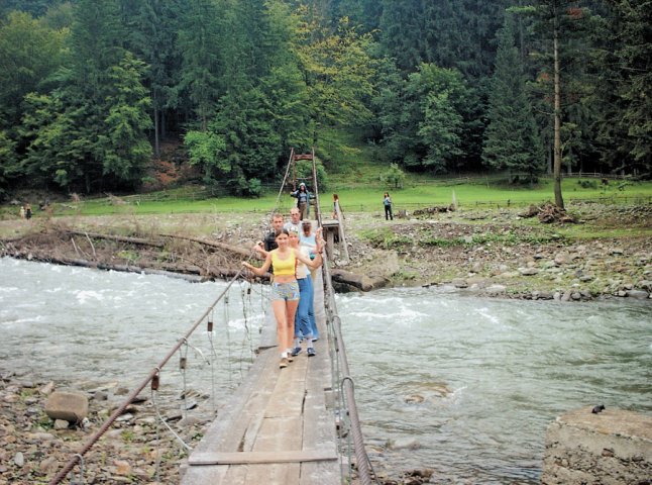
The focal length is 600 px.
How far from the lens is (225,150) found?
1754 inches

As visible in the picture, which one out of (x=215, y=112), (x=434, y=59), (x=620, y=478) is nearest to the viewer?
(x=620, y=478)

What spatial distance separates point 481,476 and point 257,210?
2802 cm

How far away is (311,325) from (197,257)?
1546 cm

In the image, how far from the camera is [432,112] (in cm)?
5084

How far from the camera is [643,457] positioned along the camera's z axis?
18.8 feet

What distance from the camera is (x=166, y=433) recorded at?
812 centimetres

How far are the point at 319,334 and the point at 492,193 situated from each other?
119ft

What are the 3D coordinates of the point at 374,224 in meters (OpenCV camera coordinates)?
(2.17, -0.78, 26.62)

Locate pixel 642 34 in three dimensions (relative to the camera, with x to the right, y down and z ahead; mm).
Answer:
(10775, -7063, 20406)

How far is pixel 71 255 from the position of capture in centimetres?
2558

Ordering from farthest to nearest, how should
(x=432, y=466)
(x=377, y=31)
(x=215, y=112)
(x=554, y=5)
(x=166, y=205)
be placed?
(x=377, y=31)
(x=215, y=112)
(x=166, y=205)
(x=554, y=5)
(x=432, y=466)

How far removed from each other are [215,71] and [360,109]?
1468 centimetres

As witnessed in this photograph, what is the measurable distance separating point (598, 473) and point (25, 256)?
83.7 feet

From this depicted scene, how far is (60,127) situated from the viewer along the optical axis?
43781 millimetres

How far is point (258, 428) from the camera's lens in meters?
5.48

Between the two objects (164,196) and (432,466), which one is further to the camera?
(164,196)

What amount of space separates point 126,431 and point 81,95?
42856 millimetres

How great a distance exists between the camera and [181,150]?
172 ft

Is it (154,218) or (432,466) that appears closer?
(432,466)

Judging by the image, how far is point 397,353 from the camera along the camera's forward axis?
1188cm

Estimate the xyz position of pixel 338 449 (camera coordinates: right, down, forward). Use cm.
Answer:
(11, 187, 544)

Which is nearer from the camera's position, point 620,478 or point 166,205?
point 620,478
